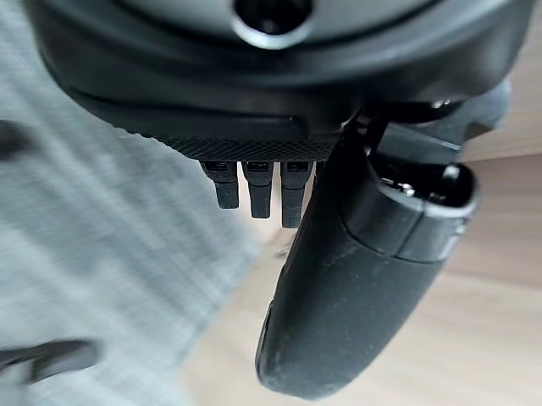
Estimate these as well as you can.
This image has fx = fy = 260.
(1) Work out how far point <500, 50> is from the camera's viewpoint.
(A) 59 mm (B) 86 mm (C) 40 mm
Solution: (C)
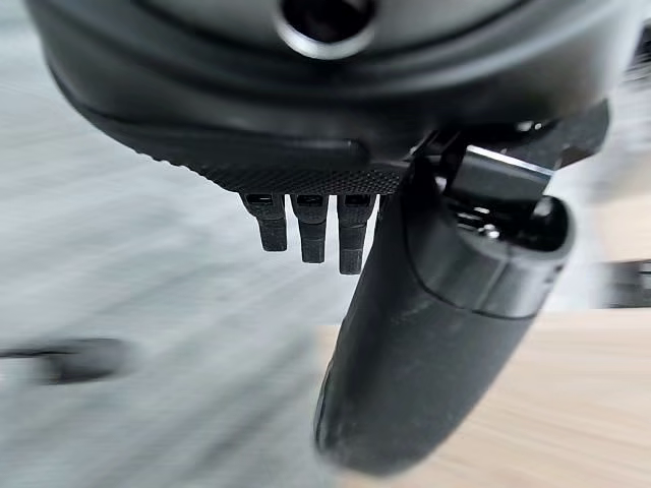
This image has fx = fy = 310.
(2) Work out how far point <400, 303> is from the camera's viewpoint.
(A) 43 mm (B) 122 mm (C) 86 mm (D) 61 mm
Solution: (D)
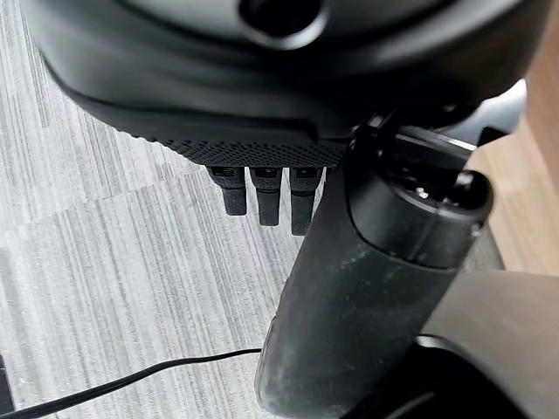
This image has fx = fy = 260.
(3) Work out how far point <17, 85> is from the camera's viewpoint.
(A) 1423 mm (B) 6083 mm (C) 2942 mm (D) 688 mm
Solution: (D)
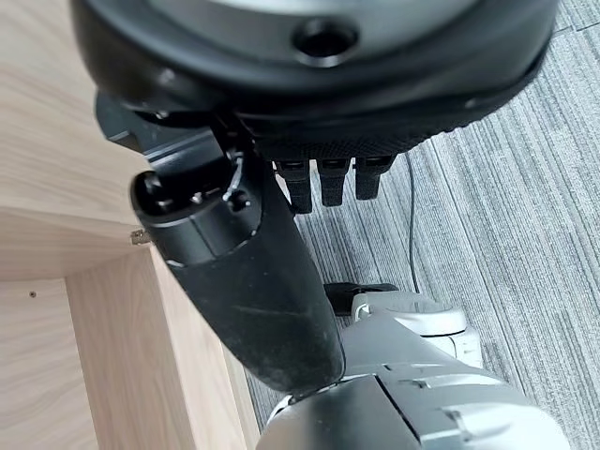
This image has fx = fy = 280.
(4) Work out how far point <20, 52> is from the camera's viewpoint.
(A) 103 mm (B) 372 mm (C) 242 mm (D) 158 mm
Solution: (D)
